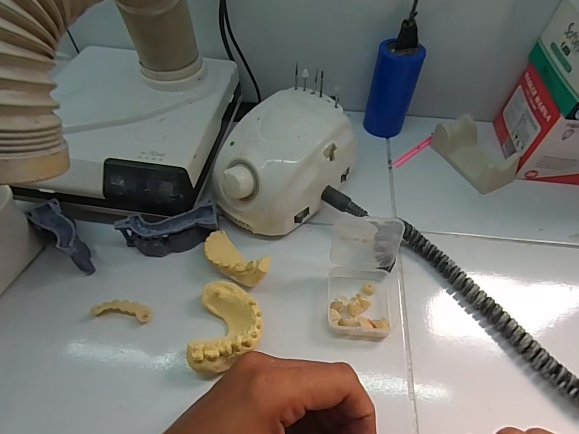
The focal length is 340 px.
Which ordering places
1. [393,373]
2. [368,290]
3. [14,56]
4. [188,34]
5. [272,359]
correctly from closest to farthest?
[14,56] → [272,359] → [393,373] → [368,290] → [188,34]

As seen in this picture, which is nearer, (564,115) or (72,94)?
(564,115)

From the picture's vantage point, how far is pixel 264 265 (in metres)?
0.285

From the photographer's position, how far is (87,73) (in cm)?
38.5

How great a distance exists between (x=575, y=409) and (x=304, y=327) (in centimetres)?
20.5

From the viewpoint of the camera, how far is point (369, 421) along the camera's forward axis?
20.4 centimetres

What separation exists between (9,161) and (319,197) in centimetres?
23.3

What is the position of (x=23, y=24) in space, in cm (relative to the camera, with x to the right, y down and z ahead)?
(-12.8, -9.3, 16.5)

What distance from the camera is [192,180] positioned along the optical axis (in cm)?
31.5

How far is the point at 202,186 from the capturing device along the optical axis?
34.3 centimetres

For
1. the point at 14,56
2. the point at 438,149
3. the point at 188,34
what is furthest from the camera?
the point at 438,149

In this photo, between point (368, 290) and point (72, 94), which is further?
point (72, 94)

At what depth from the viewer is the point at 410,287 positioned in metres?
0.306

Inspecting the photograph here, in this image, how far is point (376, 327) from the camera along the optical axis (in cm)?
27.4

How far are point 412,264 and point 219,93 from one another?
0.265 metres

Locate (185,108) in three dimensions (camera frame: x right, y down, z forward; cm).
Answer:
(-10.9, -11.3, 35.4)

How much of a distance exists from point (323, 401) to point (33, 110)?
0.221 m

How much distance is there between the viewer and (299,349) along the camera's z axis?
27.2 centimetres

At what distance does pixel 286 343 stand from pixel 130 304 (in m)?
0.136

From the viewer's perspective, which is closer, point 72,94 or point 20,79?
point 20,79

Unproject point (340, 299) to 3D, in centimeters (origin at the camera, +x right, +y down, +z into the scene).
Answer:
(4.4, 7.2, 29.4)

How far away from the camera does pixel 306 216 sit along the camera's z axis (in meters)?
0.334

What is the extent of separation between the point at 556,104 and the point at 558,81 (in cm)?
2.1
